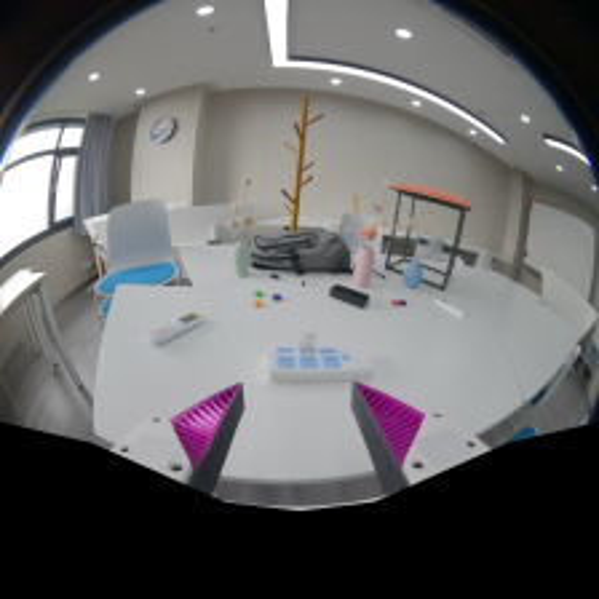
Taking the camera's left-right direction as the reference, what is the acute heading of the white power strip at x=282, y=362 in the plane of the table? 5°
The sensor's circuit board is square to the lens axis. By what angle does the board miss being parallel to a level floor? 64°
